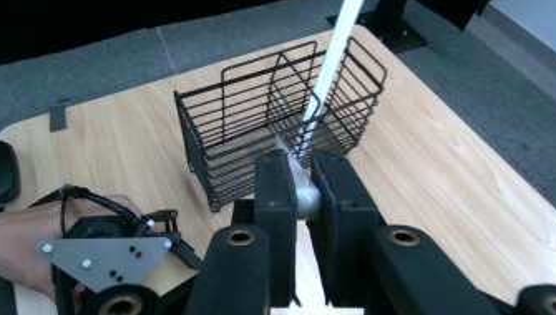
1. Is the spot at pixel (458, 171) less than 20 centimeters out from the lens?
no
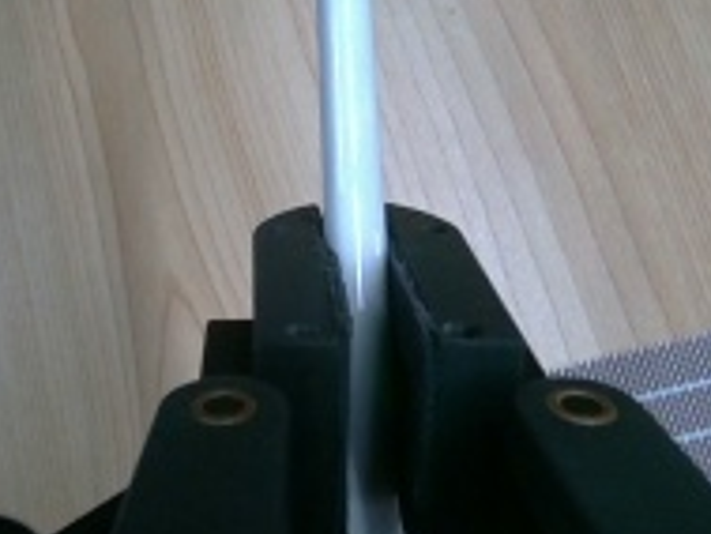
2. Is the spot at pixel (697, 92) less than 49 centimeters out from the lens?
yes
